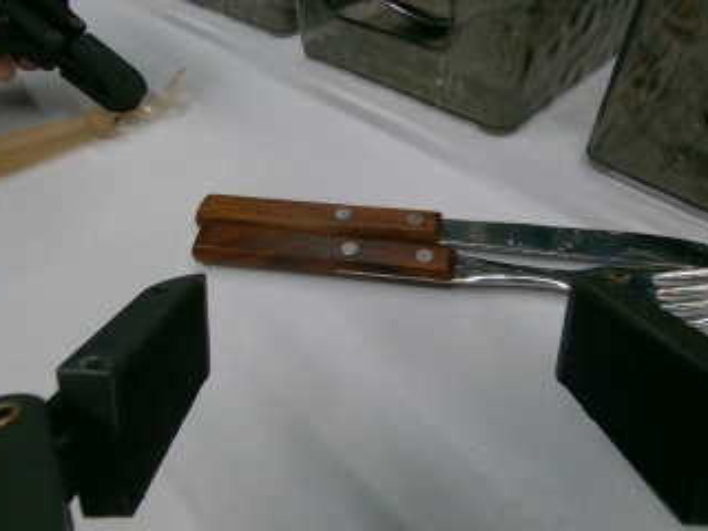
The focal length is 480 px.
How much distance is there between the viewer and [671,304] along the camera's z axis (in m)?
0.152

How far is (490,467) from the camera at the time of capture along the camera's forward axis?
128mm

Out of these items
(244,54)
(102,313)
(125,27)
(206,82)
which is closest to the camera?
(102,313)

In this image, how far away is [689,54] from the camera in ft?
0.514

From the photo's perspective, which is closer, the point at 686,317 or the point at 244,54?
the point at 686,317

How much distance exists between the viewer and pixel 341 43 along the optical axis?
26.3 cm

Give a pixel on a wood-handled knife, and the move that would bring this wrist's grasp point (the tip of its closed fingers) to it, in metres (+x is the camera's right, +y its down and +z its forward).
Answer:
[321,217], offset (-0.017, -0.025, 0.070)

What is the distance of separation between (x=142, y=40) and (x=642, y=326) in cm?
37.1

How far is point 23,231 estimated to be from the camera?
210 mm

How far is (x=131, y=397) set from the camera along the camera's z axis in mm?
65

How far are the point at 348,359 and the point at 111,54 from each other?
0.217m

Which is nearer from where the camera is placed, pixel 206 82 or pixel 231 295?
pixel 231 295

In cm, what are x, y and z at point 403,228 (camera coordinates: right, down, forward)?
(1.8, -1.3, 17.6)

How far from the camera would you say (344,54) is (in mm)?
267

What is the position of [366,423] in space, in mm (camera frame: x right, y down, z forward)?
(3, 45, 138)

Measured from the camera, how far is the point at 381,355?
0.153 metres

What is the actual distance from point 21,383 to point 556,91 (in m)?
0.255

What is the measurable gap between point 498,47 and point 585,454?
15.6 centimetres
